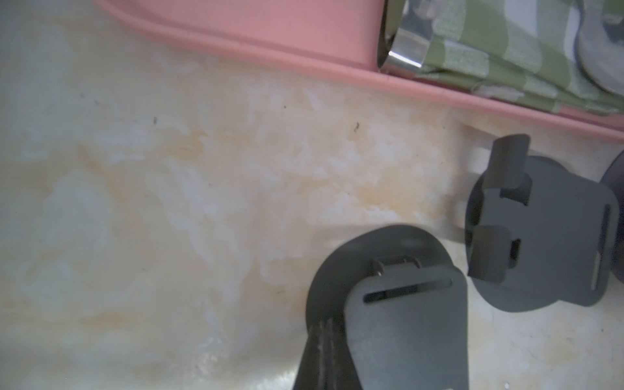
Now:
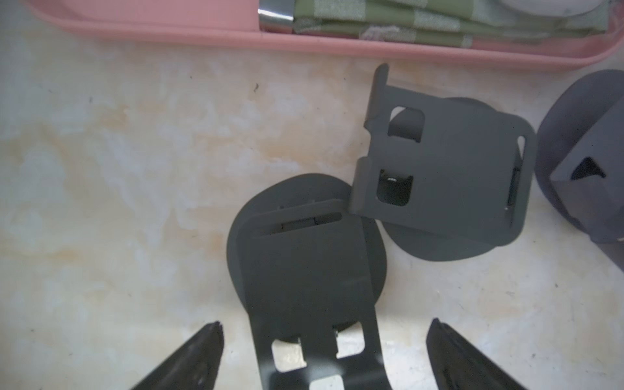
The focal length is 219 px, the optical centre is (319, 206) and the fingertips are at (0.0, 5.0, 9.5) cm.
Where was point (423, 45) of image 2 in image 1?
[523, 107]
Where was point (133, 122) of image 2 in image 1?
[210, 152]
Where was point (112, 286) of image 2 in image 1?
[173, 358]
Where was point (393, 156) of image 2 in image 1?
[510, 221]
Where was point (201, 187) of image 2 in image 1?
[291, 235]
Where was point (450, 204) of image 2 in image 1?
[551, 268]
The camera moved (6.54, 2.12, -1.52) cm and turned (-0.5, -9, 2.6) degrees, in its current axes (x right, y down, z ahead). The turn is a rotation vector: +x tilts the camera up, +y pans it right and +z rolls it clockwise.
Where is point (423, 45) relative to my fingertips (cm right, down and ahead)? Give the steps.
In image 1: (523, 107)
Lens distortion: small
Corrected for the turn = (523, 107) rotated by (0.5, 9, -2.6) degrees = (594, 74)
Parallax in x = 594 − 423 = 171 px
Pixels from centre = 594 − 319 = 275 px
Depth = (focal length × move right − pixels from centre × move ahead) / parallax = (219 × 6.54 − 275 × (-1.52)) / 171 = (1432.26 − (-418)) / 171 = 1850.26 / 171 = 10.8 cm
Right of the camera ≈ 5.1 cm
Down from the camera ≈ -7.5 cm
Offset = (right, down, depth) − fingertips = (5.1, -7.5, 10.8) − (0.0, 5.0, 9.5) = (5.1, -12.5, 1.3) cm
If I closed now, would that point be between the fingertips? no
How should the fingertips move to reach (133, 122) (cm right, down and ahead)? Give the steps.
In image 1: (210, 152)
Lens distortion: small
Corrected for the turn = (210, 152) rotated by (0.5, 9, -2.6) degrees = (248, 157)
Parallax in x = 248 − 133 = 115 px
Pixels from centre = 248 − 319 = -71 px
Depth = (focal length × move right − pixels from centre × move ahead) / parallax = (219 × 6.54 − (-71) × (-1.52)) / 115 = (1432.26 − 107.92) / 115 = 1324.34 / 115 = 11.5 cm
Right of the camera ≈ -9.8 cm
Down from the camera ≈ -4.2 cm
Offset = (right, down, depth) − fingertips = (-9.8, -4.2, 11.5) − (0.0, 5.0, 9.5) = (-9.8, -9.2, 2.0) cm
If I closed now, would that point be between the fingertips? no
